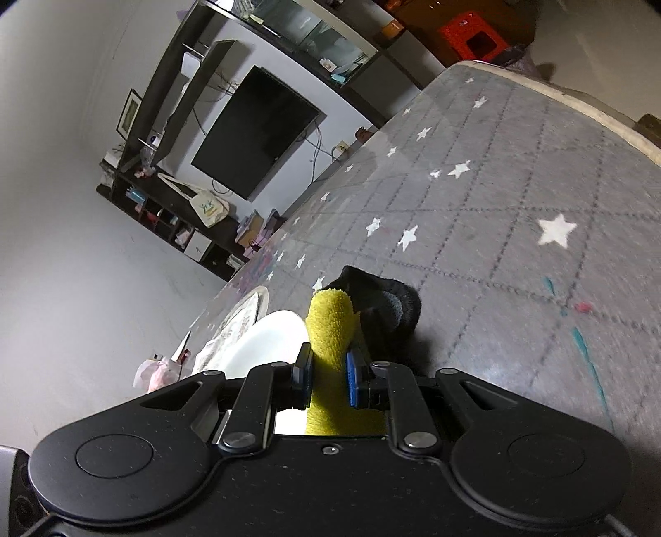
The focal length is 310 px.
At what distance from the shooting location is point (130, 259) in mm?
2377

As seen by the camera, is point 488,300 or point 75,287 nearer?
point 488,300

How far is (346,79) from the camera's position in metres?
1.677

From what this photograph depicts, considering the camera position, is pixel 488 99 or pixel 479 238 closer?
pixel 479 238

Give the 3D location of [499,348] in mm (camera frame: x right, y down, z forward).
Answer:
(82, 35, 130)

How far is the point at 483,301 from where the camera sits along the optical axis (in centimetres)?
15.4

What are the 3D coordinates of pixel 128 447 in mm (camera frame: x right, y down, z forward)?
(-41, 35, 46)

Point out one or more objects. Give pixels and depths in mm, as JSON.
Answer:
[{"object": "small pink bag", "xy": [155, 372], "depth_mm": 701}, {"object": "black backing", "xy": [389, 297], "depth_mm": 213}, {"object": "grey table", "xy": [517, 248], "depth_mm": 152}]

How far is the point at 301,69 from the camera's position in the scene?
1.932 meters

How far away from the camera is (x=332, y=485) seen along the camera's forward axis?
45 mm

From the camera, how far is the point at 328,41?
5.024 feet

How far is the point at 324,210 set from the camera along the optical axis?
0.497 metres

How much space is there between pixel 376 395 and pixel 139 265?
292.4 centimetres

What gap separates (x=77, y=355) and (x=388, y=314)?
2.414 meters

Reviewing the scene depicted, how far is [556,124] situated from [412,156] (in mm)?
190

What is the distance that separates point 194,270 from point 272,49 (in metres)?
2.134

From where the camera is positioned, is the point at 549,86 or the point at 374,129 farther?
the point at 374,129

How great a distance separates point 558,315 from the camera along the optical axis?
0.111 metres
